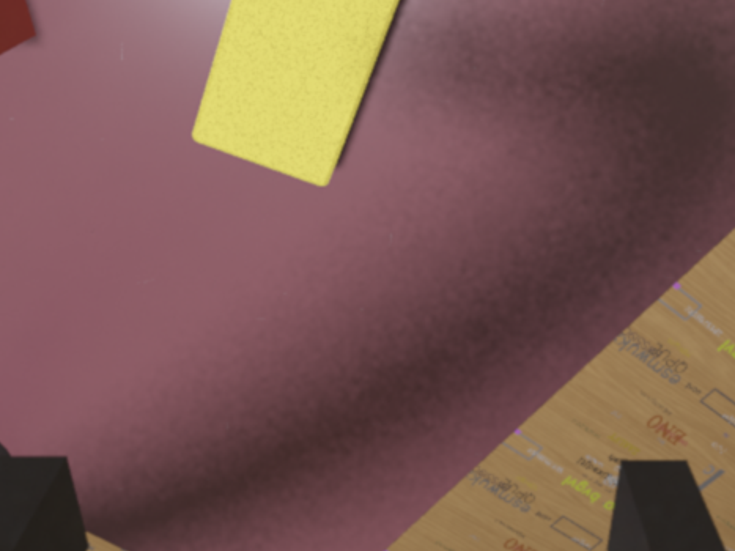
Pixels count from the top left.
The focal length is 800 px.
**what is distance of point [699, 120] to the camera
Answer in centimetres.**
roughly 42 centimetres

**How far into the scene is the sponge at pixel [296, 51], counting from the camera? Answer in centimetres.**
roughly 38 centimetres

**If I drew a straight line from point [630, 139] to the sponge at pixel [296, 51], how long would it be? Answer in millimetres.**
roughly 190 millimetres

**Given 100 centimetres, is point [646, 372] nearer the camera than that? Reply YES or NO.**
NO

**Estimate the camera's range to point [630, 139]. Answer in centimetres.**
roughly 43 centimetres

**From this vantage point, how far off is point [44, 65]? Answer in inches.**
roughly 17 inches

